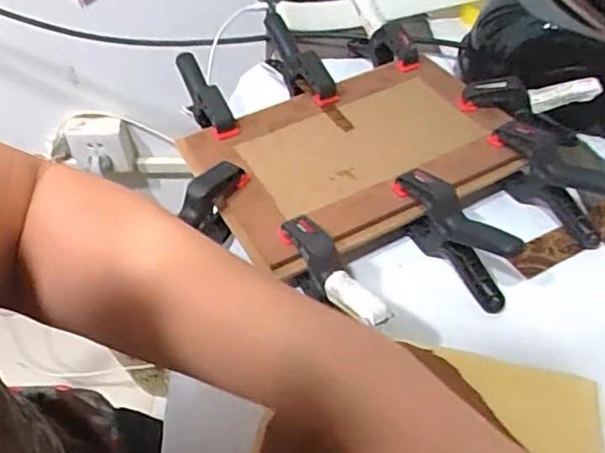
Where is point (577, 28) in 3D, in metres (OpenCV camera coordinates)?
(0.235, -0.170, 0.477)

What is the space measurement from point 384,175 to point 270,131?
0.362ft

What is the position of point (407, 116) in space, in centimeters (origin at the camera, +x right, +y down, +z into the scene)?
(8.9, -9.4, 47.4)

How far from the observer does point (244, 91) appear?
595 mm

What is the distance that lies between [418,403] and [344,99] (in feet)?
1.115

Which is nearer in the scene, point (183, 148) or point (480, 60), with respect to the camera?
point (183, 148)

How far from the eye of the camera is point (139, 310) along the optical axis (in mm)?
262

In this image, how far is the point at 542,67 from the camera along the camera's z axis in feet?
1.659

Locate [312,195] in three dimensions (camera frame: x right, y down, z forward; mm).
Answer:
(7, -23, 416)

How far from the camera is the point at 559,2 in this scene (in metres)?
0.478

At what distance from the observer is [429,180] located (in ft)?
1.274

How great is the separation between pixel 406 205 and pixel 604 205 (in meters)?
0.162

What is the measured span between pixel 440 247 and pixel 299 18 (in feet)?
1.191

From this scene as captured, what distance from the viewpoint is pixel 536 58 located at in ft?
1.654

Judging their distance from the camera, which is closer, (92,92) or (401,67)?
(401,67)

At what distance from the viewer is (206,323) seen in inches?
9.73

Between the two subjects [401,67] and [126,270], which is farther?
[401,67]

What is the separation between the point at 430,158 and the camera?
0.439 m

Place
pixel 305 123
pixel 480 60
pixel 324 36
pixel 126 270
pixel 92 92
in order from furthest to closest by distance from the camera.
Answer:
1. pixel 92 92
2. pixel 324 36
3. pixel 480 60
4. pixel 305 123
5. pixel 126 270

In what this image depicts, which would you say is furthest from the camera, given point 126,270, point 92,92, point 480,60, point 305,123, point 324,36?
point 92,92

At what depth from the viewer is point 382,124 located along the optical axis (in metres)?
0.468

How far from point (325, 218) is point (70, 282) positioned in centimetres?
18.3

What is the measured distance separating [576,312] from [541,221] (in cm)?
9.7
